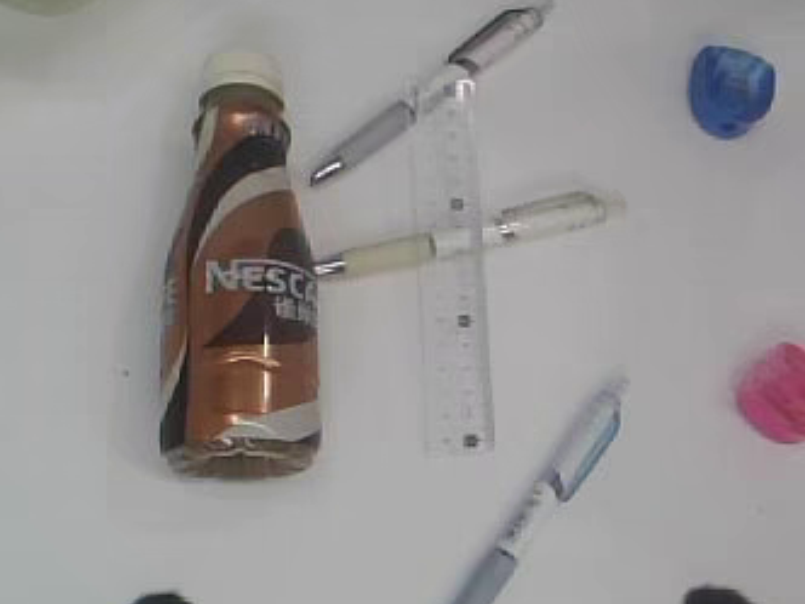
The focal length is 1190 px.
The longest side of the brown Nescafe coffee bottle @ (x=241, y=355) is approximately 16 centimetres.
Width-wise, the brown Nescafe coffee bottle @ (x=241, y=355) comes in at 5 centimetres.
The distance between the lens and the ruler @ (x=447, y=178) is 50 centimetres.
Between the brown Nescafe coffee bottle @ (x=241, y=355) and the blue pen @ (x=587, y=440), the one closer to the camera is the brown Nescafe coffee bottle.
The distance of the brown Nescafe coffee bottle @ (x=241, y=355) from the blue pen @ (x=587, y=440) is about 16 centimetres.
